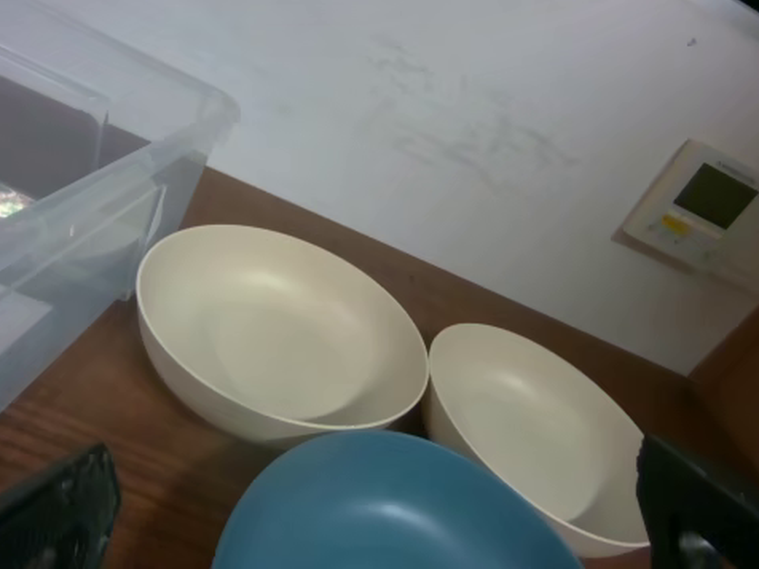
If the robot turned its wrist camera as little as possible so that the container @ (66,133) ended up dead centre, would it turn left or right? Left.
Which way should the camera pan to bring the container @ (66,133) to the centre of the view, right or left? Left.
